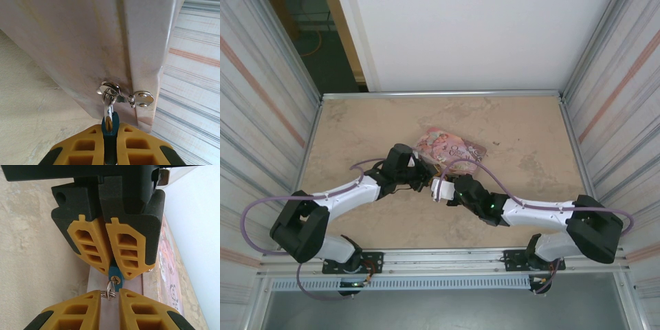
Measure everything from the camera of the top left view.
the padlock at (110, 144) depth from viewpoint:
0.08 m
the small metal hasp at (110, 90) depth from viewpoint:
0.09 m
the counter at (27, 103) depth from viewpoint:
0.16 m
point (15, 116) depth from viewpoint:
0.16 m
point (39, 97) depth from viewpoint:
0.18 m
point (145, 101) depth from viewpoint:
0.09 m
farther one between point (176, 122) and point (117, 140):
point (176, 122)
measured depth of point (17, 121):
0.16 m
